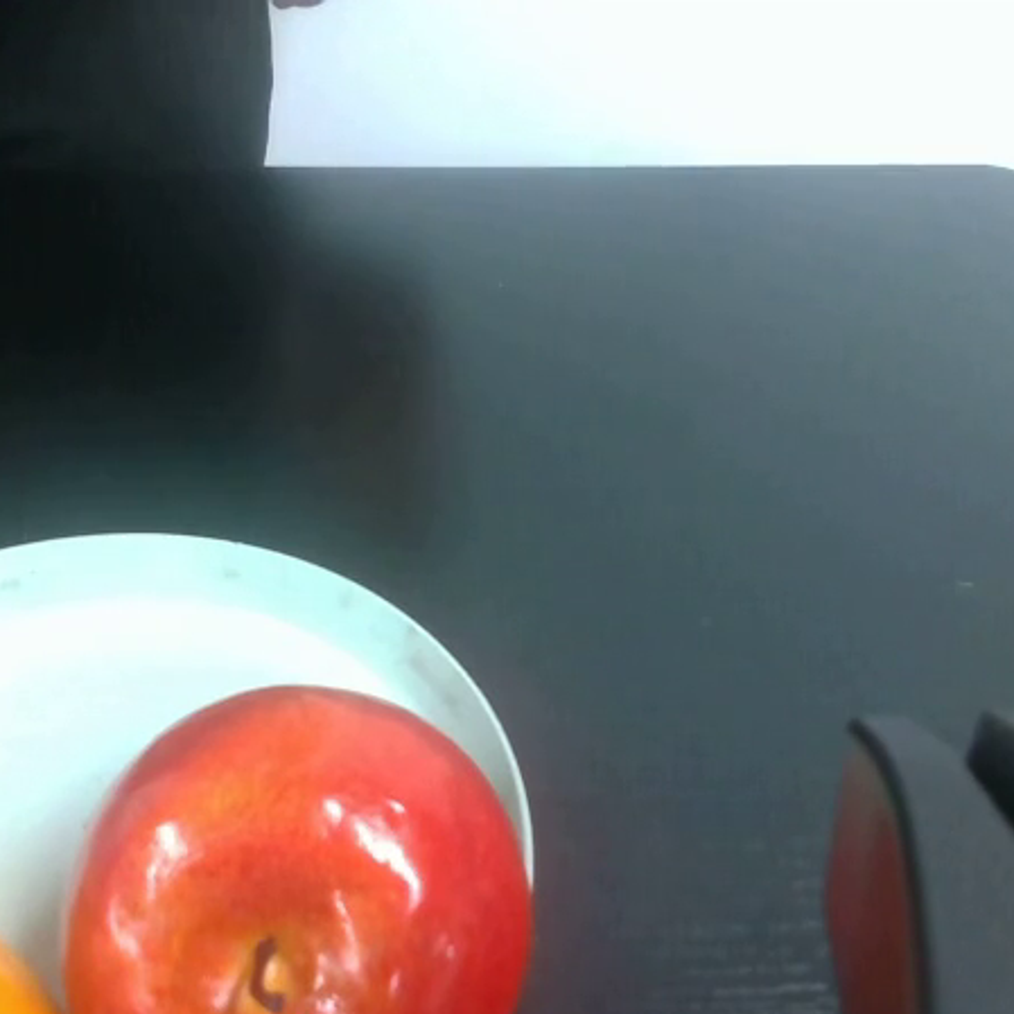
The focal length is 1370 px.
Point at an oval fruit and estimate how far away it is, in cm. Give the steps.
Pixel: (301, 904)
Opposite edges: (77, 886), (527, 886)
Apparent span = 527 - 77 = 450 px
Actual span ≈ 8.3 cm
Distance from the camera = focal length × actual span / apparent span = 1370 × 8.3 / 450 = 25.3 cm
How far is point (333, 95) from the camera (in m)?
0.621
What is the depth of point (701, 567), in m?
0.395
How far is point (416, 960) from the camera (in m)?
0.236
